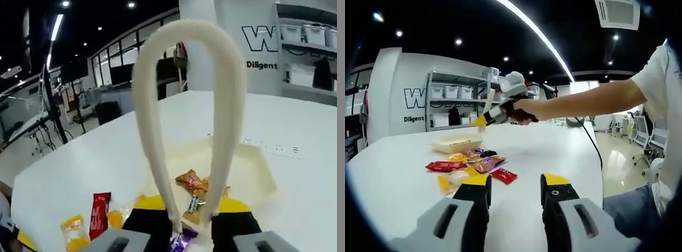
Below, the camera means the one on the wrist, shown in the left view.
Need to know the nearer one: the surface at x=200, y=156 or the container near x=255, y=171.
The container near x=255, y=171, by the look of it.
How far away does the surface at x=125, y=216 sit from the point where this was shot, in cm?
It's 17.7 cm away.
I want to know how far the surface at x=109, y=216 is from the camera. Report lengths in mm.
182 mm from the camera.
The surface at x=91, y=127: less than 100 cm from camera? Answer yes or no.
No
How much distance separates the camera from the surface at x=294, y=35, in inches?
Close to 41.2 in.
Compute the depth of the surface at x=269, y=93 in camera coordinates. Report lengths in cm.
Roughly 196.9 cm from the viewpoint.
